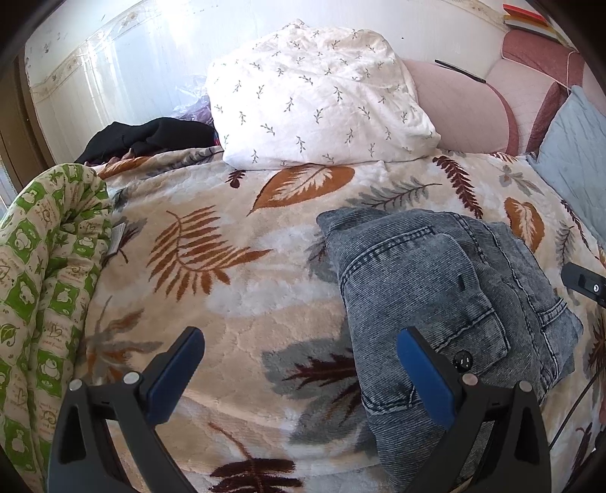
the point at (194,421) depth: 13.4 cm.
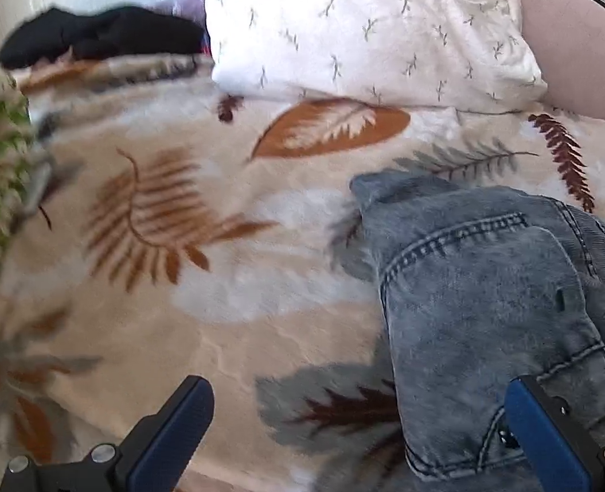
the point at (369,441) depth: 15.1 cm.
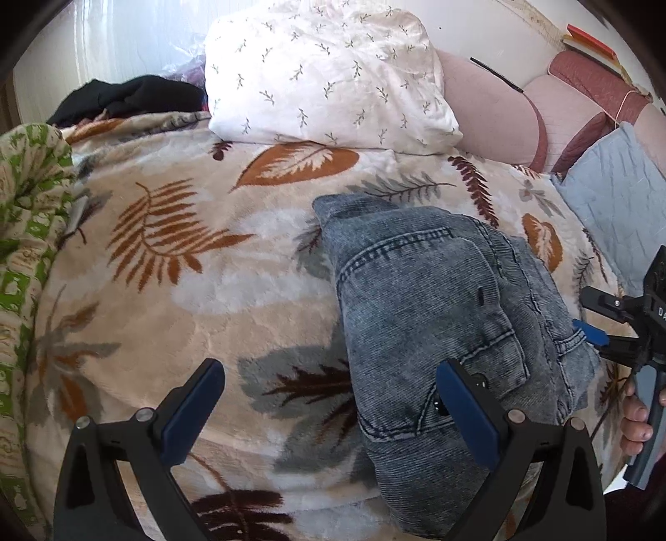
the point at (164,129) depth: 28.0 cm.
